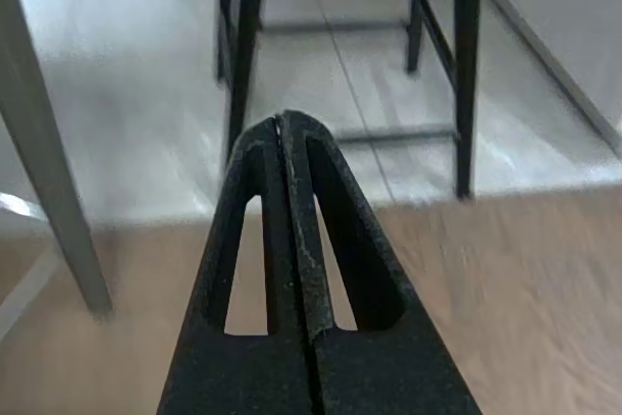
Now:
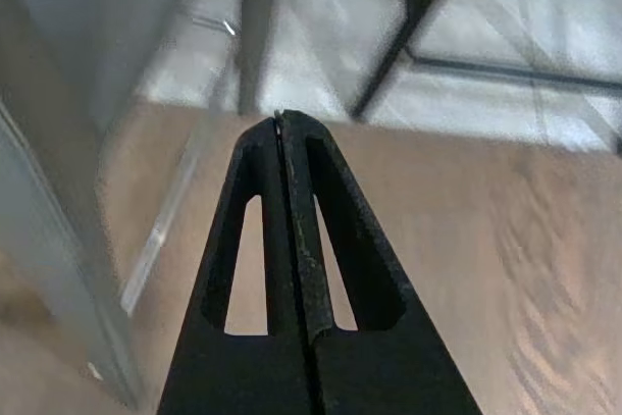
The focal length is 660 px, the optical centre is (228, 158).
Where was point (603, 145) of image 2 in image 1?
[445, 195]
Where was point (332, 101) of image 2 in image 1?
[206, 203]
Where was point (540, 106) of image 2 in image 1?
[385, 176]
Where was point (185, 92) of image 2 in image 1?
hidden
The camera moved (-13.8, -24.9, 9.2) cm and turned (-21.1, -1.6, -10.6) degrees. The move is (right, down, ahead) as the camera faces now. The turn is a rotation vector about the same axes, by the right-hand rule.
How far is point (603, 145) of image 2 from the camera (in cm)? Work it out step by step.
Same point in image 1: (445, 195)
Lens distortion: small
Without the rotation = (445, 195) rotated by (21.1, 1.6, 10.6) degrees = (486, -10)
Disparity in y = -10 − 145 = -155 px
Pixels from centre = -10 − 158 = -168 px
Depth = (focal length × move down − pixels from centre × move ahead) / disparity = (660 × (-24.9) − (-168) × 9.2) / (-155) = (-16434 − (-1545.6)) / (-155) = -14888.4 / (-155) = 96.1 cm
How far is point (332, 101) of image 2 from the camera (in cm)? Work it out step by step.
Same point in image 1: (206, 203)
Lens distortion: small
Without the rotation = (206, 203) rotated by (21.1, 1.6, 10.6) degrees = (239, -48)
Disparity in y = -48 − 101 = -149 px
Pixels from centre = -48 − 158 = -206 px
Depth = (focal length × move down − pixels from centre × move ahead) / disparity = (660 × (-24.9) − (-206) × 9.2) / (-149) = (-16434 − (-1895.2)) / (-149) = -14538.8 / (-149) = 97.6 cm
